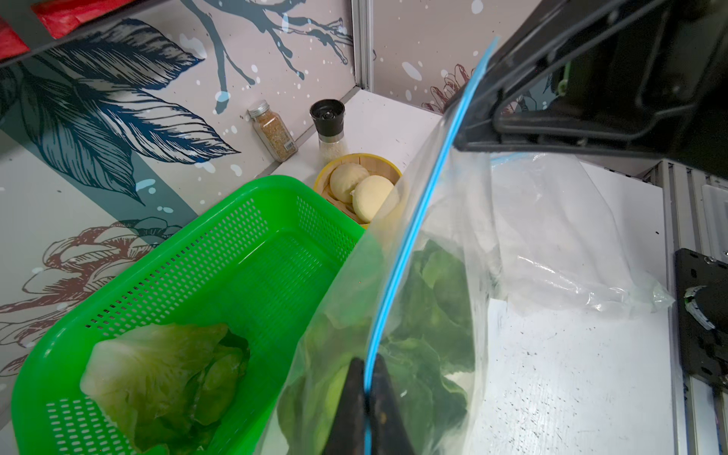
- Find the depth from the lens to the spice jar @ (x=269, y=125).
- Somewhere near 0.526 m.
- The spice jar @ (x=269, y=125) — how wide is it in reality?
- Approximately 0.057 m.
